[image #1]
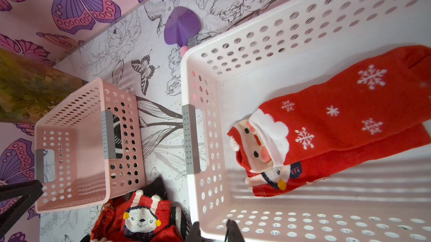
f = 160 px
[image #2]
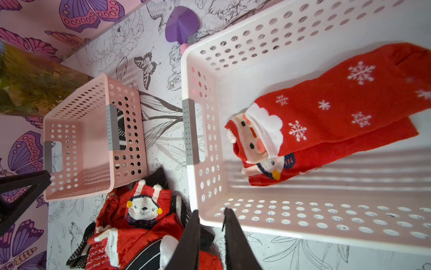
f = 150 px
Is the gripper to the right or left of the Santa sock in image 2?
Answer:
left
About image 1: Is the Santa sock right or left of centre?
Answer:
right
